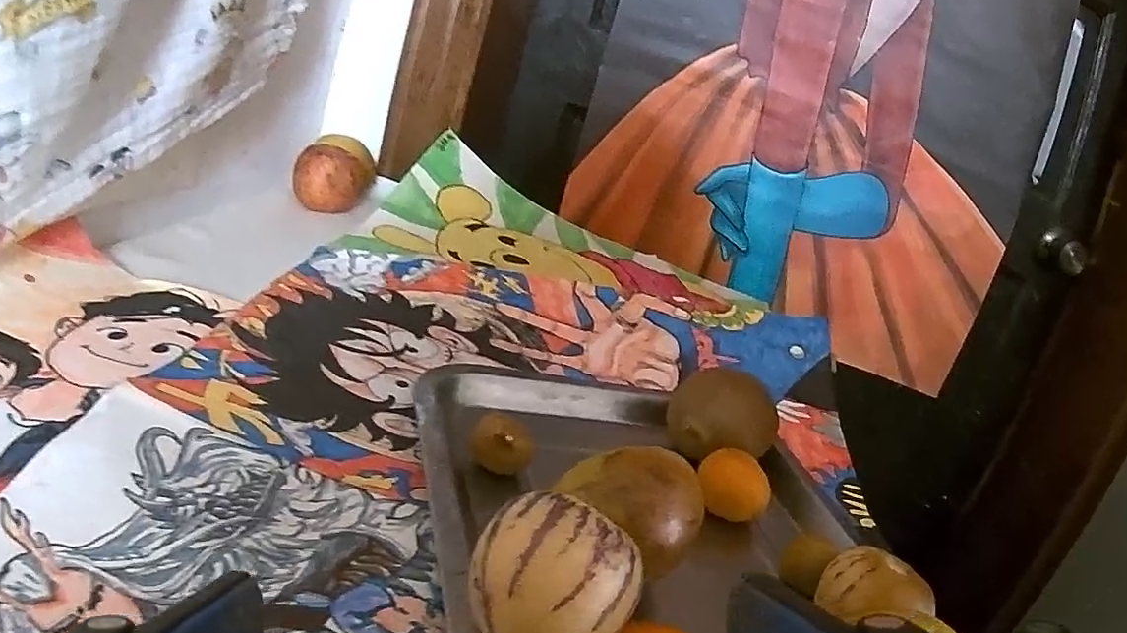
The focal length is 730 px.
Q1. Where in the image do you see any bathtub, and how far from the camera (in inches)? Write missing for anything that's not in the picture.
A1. missing

Q2. Where in the image can you see a reddish fruit? Write missing for anything that's not in the picture.
A2. (x=330, y=173)

Q3. Can you see a metal tray? Reply YES or NO.
A3. YES

Q4. Give a pixel on a brown fruit, and its distance along the optical axis in inches. Write missing for anything that's not in the picture.
A4. (x=643, y=501), 9.7 inches

Q5. I'm wondering whether the small olive-green fruit at (x=500, y=442) is less wide than 0.5 inches. Reply YES or NO. Write missing for anything that's not in the picture.
A5. NO

